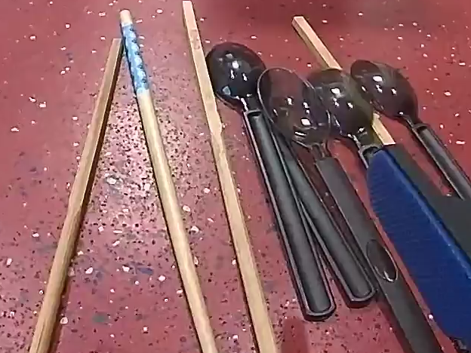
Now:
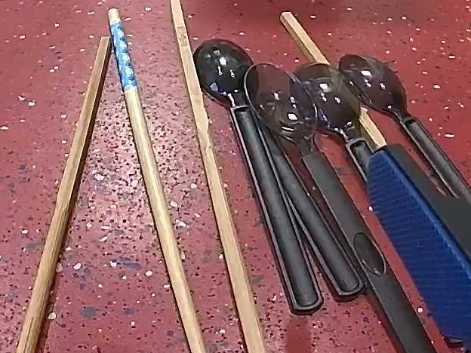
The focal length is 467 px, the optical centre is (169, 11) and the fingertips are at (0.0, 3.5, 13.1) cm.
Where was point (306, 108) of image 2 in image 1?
[318, 113]
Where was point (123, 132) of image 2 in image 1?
[135, 136]
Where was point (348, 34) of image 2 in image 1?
[359, 39]
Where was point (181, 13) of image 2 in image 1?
[193, 16]
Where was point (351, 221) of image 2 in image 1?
[364, 228]
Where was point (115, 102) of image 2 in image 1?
[127, 105]
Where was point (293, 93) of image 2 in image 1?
[306, 98]
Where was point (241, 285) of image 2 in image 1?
[254, 291]
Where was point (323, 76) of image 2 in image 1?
[335, 81]
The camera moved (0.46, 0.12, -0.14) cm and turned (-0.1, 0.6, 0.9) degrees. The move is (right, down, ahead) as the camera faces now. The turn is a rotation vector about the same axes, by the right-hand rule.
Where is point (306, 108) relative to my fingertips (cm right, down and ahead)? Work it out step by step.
Match in image 1: (318, 113)
Lens distortion: too large to triangulate
Depth ~ 21.5 cm
Right of the camera ~ 6.6 cm
Down from the camera ~ 4.7 cm
Offset = (right, down, depth) - fingertips = (6.6, 4.7, 21.5) - (0.0, 3.5, 13.1) = (6.6, 1.2, 8.4) cm
Would the fingertips close on that exact spot? no
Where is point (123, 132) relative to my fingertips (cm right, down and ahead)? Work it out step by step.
Match in image 1: (135, 136)
Lens distortion: small
With the camera's turn undone = (135, 136) rotated by (0.1, -0.6, -0.9) degrees = (132, 136)
Parallax in x = 132 - 123 = 9 px, too small to triangulate
Depth ~ 21.6 cm
Right of the camera ~ -2.2 cm
Down from the camera ~ 5.8 cm
Offset = (right, down, depth) - fingertips = (-2.2, 5.8, 21.6) - (0.0, 3.5, 13.1) = (-2.2, 2.3, 8.5) cm
Would the fingertips close on that exact spot? no
